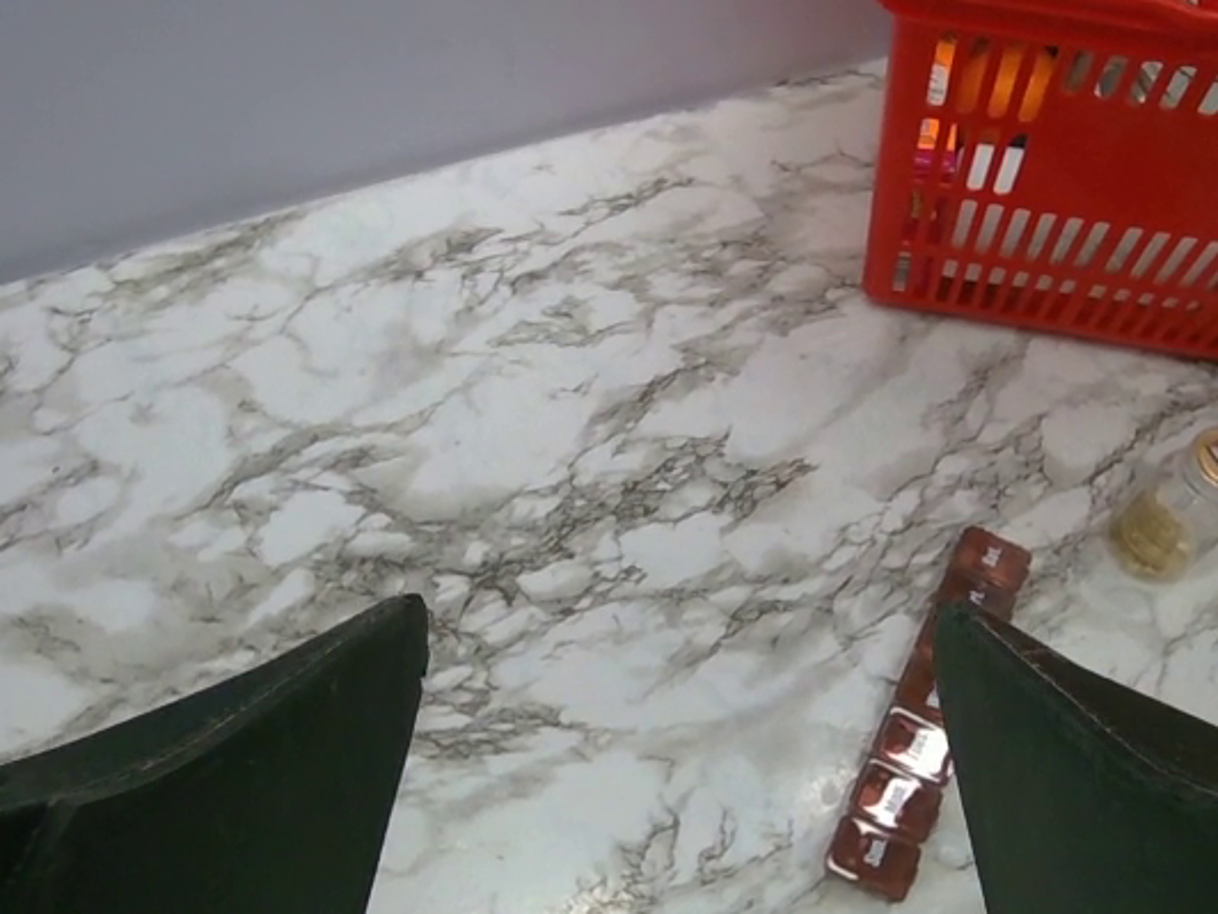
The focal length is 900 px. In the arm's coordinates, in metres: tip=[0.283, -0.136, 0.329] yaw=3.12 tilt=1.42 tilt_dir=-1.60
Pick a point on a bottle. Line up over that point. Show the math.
Bottle: pixel (1205, 484)
Going straight down, the gripper lands at: (669, 896)
Error right in the image ≈ 0.257 m
Error up in the image ≈ 0.176 m
Image right, in the arm's axes = (cos(yaw), sin(yaw)) = (cos(3.12), sin(3.12)) = (-1.000, 0.022)
Image up, in the arm's axes = (-sin(yaw), cos(yaw)) = (-0.022, -1.000)
Move = error right · image right + error up · image up = 0.257 · (-1.000, 0.022) + 0.176 · (-0.022, -1.000) = (-0.261, -0.170) m
Goal = tip + move = (0.283, -0.136) + (-0.261, -0.170) = (0.022, -0.306) m
Length of the move = √((-0.261)² + (-0.170)²) = 0.311 m
Lined up to begin with (within 0.02 m)? 0.311 ≥ 0.02, so no
